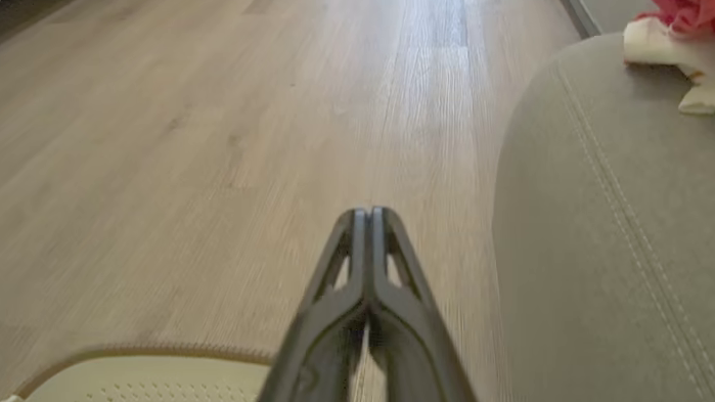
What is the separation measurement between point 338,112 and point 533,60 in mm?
490

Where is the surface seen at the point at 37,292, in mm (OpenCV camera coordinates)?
(-477, 135, 780)

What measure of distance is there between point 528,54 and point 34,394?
3.762ft

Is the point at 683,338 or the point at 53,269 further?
the point at 53,269

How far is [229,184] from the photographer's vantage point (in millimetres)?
936

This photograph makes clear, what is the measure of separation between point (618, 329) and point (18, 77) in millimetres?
1676

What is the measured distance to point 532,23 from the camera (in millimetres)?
1343

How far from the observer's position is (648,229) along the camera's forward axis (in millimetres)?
284

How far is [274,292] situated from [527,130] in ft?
1.43

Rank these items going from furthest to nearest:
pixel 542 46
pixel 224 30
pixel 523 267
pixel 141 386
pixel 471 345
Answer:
pixel 224 30 → pixel 542 46 → pixel 471 345 → pixel 141 386 → pixel 523 267

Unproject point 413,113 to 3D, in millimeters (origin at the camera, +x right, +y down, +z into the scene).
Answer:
(119, -185, 1059)

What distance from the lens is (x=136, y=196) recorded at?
936 millimetres

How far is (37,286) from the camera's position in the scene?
31.11 inches

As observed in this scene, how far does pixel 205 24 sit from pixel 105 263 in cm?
105.0

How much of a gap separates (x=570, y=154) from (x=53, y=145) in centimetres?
111.7

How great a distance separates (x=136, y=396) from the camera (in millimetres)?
496

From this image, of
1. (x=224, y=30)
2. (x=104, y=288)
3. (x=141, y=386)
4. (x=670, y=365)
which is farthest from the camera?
(x=224, y=30)

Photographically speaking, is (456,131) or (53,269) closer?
(53,269)

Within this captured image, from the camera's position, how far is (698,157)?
0.30m

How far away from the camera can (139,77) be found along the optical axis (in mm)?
1341

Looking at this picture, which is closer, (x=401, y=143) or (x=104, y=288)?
(x=104, y=288)

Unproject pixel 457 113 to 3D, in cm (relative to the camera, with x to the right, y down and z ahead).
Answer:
(20.8, -18.2, 104.0)

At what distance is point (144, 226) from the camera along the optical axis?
86.8cm
